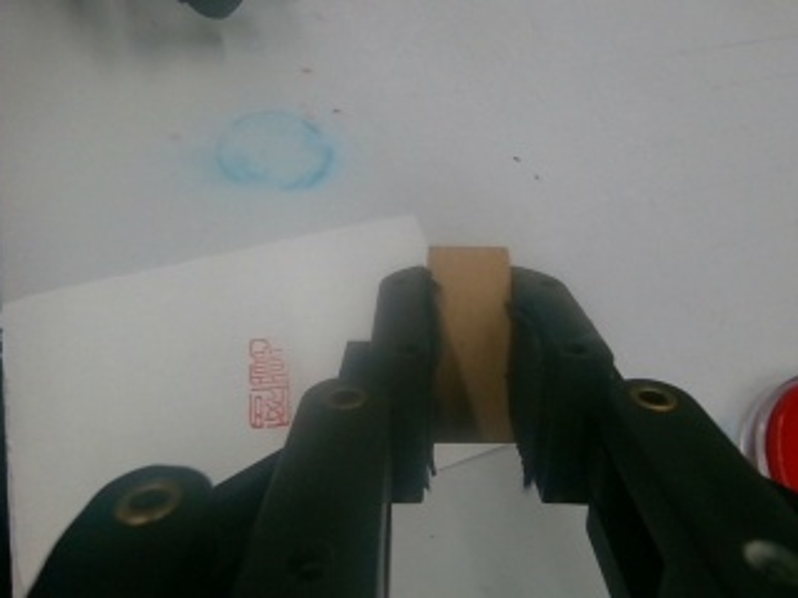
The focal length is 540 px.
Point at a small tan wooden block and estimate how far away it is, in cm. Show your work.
Position in the image: (470, 267)
Endpoints: (469, 247), (472, 439)
Apparent span = sqrt((472 - 469)**2 + (439 - 247)**2) = 192 px
Real span ~ 3.7 cm
Depth = focal length * real span / apparent span = 540 * 3.7 / 192 = 10.4 cm
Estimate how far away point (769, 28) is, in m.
0.334
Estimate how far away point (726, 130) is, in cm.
28.1
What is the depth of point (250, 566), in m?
0.049
